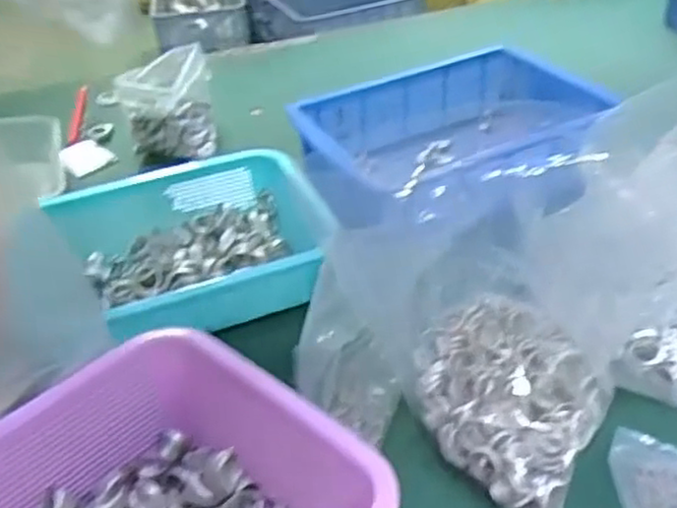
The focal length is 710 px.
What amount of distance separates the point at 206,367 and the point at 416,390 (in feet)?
0.483

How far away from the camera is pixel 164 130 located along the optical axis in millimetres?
795

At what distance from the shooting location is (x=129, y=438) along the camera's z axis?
478 millimetres

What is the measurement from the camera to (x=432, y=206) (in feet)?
1.956

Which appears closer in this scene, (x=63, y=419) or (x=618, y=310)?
(x=63, y=419)

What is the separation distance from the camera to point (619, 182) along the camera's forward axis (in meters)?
0.658

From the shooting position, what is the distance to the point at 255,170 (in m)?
0.700

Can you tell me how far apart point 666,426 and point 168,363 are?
0.353 metres

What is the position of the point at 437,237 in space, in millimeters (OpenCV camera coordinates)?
(80, -13, 573)

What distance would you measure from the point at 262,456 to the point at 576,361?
21.5 cm

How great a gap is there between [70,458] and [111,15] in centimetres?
225.0

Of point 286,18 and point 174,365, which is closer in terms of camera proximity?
point 174,365

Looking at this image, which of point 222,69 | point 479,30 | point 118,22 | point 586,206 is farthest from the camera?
point 118,22

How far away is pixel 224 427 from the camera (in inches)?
18.66

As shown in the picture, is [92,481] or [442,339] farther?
[442,339]

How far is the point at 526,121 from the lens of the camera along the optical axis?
0.836 meters

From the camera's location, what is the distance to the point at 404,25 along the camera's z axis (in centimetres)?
120.3

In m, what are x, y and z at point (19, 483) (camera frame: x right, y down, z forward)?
(-0.203, 0.146, 0.451)

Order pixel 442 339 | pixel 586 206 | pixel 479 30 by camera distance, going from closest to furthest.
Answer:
1. pixel 442 339
2. pixel 586 206
3. pixel 479 30

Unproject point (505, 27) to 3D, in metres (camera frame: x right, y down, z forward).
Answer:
(0.283, -0.385, 1.205)

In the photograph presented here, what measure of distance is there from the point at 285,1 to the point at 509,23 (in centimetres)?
144.6

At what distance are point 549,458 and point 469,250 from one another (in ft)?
0.598

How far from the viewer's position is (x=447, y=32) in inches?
47.94
